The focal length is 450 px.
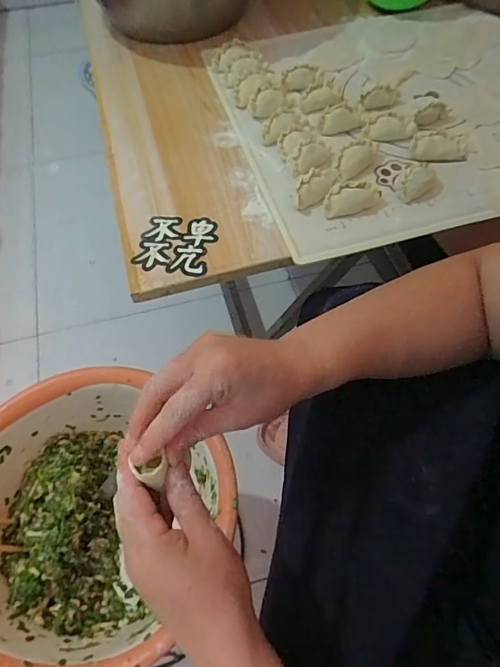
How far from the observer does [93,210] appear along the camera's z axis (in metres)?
1.163

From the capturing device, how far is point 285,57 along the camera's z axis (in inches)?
24.49

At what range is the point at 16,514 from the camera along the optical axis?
1.619 ft

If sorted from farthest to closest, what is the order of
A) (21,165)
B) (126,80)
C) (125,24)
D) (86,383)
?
(21,165)
(125,24)
(126,80)
(86,383)

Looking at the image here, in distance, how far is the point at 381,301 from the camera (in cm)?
36.3

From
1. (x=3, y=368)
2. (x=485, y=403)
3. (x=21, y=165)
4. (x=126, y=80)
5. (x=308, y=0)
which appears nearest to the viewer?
(x=485, y=403)

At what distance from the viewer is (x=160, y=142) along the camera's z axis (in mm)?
528

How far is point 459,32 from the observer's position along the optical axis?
0.640 meters

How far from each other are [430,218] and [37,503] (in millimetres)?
514

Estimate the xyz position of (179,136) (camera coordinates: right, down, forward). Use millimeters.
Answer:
(-85, -236, 543)

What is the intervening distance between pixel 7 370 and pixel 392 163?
2.840 ft

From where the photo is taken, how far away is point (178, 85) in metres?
0.588

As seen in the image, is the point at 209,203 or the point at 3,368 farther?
the point at 3,368

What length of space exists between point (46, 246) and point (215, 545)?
1042 mm

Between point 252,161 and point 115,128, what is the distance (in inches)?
6.88

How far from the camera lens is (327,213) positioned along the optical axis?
0.459 m

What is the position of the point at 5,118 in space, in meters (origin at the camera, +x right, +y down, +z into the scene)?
(-0.798, -0.702, 1.480)

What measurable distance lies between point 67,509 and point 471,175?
56.5 centimetres

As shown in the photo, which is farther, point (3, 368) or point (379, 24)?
point (3, 368)

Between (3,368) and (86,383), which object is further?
(3,368)

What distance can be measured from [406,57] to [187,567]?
2.163 ft

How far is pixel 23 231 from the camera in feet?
3.793

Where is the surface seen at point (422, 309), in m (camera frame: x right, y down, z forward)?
(0.138, -0.019, 0.360)
